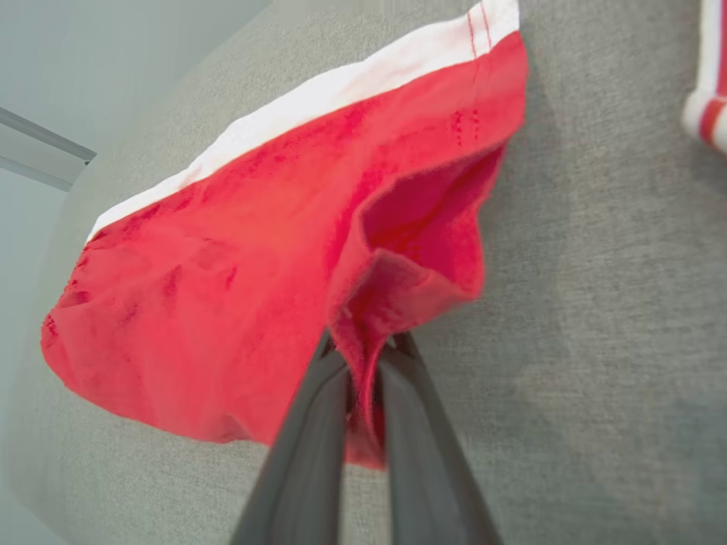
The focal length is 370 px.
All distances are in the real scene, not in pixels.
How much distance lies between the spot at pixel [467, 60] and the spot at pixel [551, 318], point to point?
Somewhere around 3.5 inches.
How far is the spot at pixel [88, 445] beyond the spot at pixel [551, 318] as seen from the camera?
It's 5.9 inches deeper.
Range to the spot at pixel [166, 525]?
Somewhere near 7.1 inches.
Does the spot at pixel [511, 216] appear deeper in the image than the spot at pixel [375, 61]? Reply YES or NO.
NO
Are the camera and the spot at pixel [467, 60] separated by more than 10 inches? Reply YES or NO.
NO
